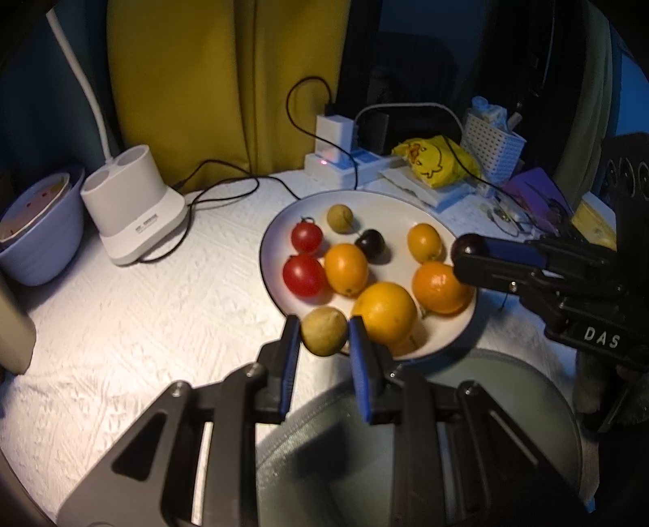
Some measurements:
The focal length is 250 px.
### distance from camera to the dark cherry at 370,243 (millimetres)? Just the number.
198

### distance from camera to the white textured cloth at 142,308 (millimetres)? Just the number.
160

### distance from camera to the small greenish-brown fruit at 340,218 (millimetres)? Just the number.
222

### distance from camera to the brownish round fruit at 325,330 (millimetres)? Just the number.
109

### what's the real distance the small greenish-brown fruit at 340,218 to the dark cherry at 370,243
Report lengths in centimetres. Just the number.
4.1

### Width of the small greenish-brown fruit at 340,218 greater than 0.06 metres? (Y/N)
N

